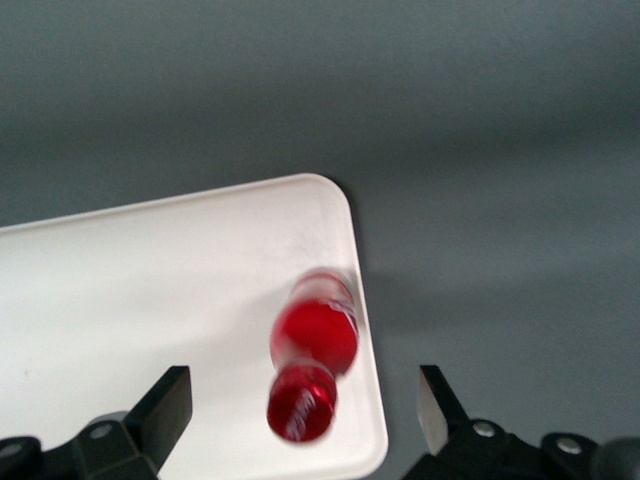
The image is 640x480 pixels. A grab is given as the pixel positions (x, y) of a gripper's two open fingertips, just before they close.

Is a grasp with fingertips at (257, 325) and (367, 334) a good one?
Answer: No

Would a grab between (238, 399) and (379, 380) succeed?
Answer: Yes

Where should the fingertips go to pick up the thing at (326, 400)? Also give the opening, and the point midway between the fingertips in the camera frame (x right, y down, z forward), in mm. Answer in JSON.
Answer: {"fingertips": [[252, 373], [360, 387]], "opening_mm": 50, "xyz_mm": [-8, 64, 175]}

